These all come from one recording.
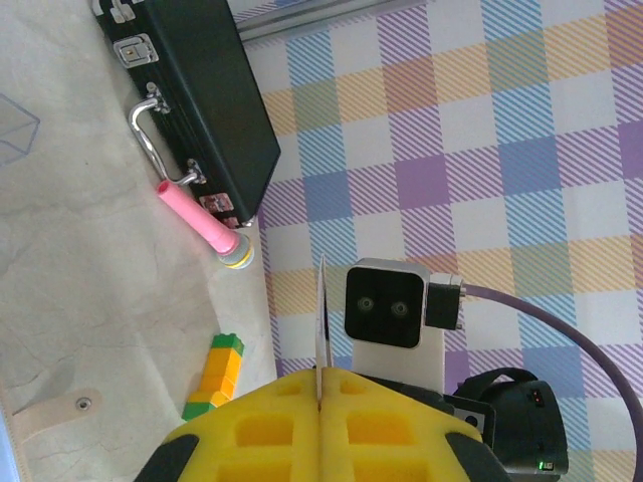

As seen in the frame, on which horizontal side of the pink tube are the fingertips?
right
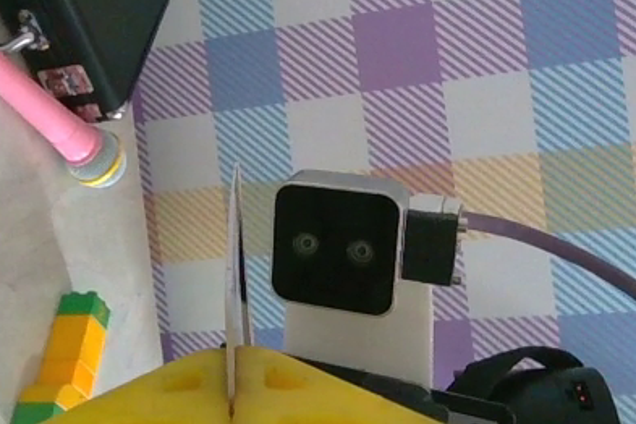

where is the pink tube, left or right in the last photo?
left
